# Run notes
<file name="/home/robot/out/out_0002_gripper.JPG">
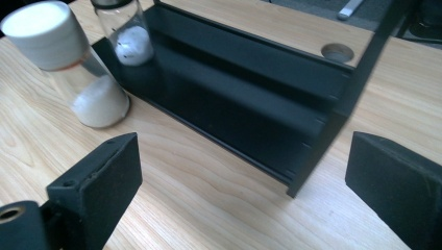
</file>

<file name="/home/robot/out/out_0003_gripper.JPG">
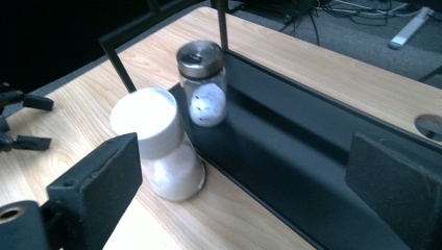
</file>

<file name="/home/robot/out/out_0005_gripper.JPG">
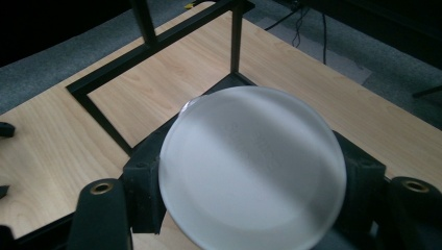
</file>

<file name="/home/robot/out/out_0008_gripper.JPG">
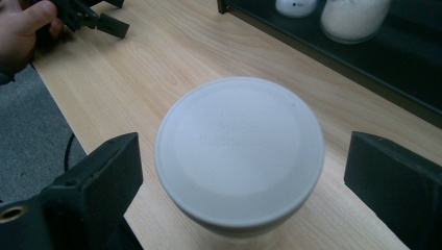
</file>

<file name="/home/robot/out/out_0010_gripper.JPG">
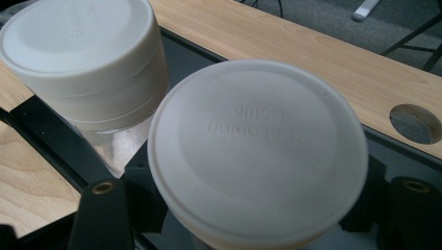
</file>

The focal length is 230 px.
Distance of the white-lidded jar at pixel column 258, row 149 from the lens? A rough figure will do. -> Approx. 67 mm.
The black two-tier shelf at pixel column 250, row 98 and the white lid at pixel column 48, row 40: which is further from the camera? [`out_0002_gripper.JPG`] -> The black two-tier shelf.
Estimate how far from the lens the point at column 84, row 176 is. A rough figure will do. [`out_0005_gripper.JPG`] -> Approx. 283 mm.
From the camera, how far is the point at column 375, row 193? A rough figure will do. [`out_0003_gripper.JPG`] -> Approx. 77 mm.
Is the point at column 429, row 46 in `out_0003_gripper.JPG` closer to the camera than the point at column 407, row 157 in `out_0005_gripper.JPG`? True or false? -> False.
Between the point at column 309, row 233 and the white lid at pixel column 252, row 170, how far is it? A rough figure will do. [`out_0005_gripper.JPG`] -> Approx. 24 mm.
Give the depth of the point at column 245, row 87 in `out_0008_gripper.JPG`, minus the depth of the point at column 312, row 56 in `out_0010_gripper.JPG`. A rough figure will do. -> -199 mm.
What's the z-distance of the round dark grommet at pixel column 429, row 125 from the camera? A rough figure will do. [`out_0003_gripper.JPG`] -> Approx. 308 mm.
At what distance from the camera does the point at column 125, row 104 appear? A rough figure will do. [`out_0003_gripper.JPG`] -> Approx. 189 mm.
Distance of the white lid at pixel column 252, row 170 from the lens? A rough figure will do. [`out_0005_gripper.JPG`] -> Approx. 73 mm.
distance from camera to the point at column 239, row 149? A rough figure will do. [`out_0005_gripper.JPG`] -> Approx. 76 mm.
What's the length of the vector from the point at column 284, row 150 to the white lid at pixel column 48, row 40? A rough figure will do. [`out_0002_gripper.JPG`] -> Approx. 239 mm.
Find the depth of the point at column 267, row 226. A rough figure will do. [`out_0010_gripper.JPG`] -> Approx. 55 mm.
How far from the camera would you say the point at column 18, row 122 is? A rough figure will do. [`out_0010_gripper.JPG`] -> Approx. 227 mm.
